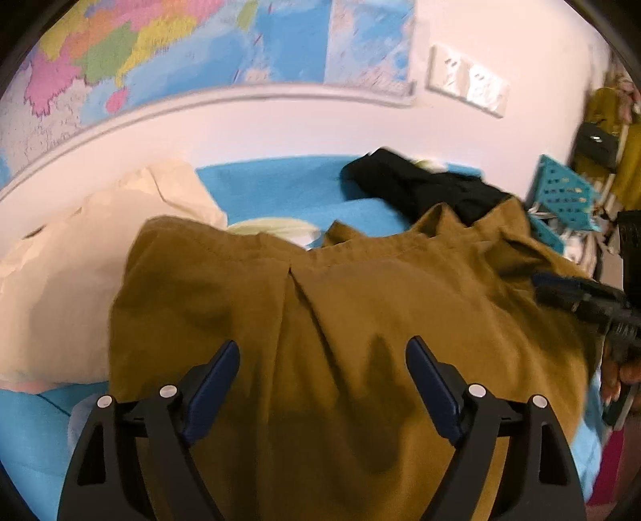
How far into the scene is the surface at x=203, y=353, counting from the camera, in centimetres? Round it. about 12 centimetres
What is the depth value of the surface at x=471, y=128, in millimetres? about 366 millimetres
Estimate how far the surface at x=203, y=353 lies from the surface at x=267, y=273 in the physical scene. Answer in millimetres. about 65 millimetres
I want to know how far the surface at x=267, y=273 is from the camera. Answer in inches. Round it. about 6 inches
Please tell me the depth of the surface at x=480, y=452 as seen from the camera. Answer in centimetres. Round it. about 4 centimetres
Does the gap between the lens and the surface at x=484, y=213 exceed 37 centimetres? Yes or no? no
